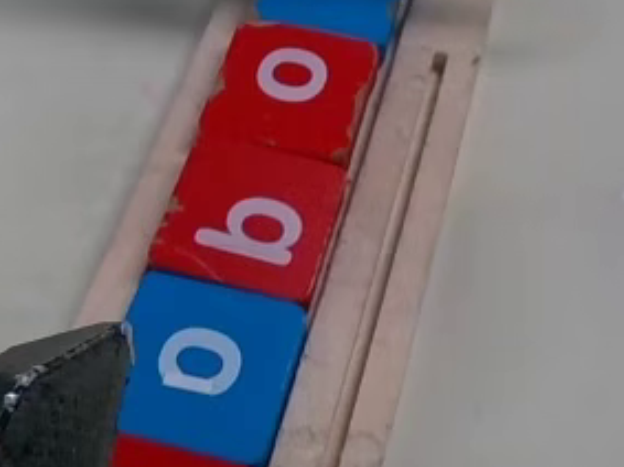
The spot at (342, 175) has a depth from the camera of 16.8 centimetres.
The distance from the camera to the spot at (159, 93) is 18.4 centimetres.
Seen from the camera, the spot at (221, 245) lies at a depth of 16.0 centimetres.
The distance between the lens and the spot at (164, 192) is 16.9 centimetres.
